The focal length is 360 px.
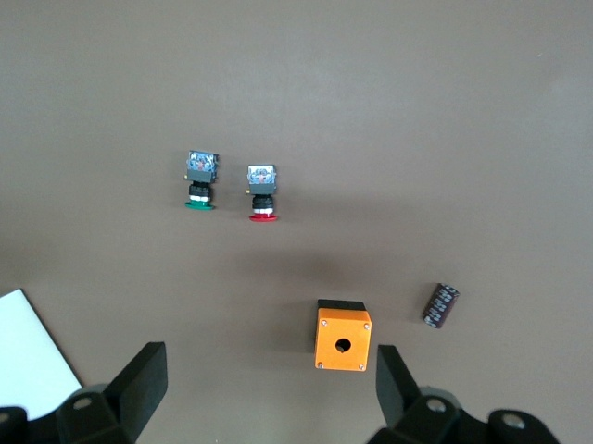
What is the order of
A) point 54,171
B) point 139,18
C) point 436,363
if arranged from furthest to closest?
point 436,363 → point 54,171 → point 139,18

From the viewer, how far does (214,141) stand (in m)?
0.495

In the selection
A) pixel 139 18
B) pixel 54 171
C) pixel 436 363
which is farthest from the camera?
pixel 436 363

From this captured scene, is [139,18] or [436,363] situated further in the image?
[436,363]

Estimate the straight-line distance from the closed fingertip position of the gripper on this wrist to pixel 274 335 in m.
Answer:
0.416

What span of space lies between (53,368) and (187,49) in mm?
516

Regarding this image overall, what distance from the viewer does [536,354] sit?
0.566 metres

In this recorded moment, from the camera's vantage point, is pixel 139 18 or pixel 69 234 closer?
pixel 139 18

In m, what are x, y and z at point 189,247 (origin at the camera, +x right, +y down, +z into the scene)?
(-0.162, 0.036, 0.530)

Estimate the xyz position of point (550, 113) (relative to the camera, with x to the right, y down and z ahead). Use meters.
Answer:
(0.342, -0.150, 0.482)

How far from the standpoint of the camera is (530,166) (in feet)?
1.637

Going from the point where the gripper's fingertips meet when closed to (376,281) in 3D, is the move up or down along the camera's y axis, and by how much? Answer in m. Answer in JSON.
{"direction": "down", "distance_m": 0.028}

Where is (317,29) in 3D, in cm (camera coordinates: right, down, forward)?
(2.4, -25.2, 46.1)

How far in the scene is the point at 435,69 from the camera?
0.471m

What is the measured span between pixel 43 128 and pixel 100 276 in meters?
0.225

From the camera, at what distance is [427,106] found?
482mm

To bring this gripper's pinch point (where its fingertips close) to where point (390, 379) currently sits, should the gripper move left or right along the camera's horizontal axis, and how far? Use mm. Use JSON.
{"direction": "right", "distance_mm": 43}

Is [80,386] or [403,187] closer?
[403,187]

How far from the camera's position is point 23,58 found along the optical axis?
472mm

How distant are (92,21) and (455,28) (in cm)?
47.1

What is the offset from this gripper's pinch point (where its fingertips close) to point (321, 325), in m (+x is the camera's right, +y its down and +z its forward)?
(0.041, 0.079, 0.326)

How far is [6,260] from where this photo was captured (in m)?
0.537

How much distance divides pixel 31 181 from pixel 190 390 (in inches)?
15.81

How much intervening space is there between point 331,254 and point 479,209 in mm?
223

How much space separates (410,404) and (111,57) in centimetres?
53.5

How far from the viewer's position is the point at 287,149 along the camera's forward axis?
49.7 cm

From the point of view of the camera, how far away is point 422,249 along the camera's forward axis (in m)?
0.528
